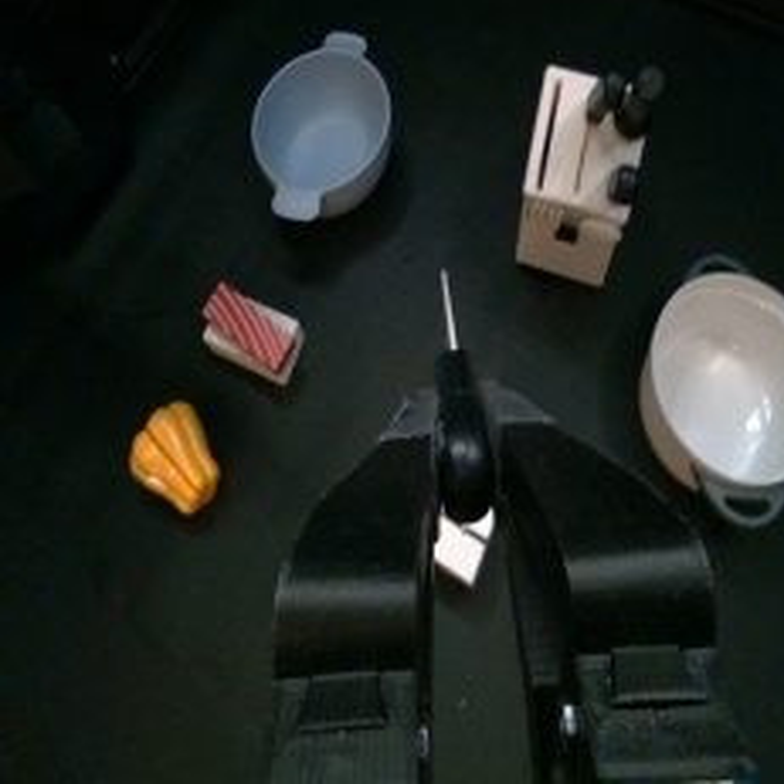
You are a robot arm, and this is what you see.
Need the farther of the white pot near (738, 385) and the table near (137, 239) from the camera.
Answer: The table
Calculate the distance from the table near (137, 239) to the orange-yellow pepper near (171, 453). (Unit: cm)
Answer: 20.6 cm
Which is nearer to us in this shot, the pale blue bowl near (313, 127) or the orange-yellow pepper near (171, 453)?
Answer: The orange-yellow pepper
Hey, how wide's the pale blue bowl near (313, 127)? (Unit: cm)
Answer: 12.8 cm
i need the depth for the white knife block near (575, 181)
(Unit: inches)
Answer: 14.5 in
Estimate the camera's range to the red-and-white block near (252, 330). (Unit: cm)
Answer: 44.3 cm
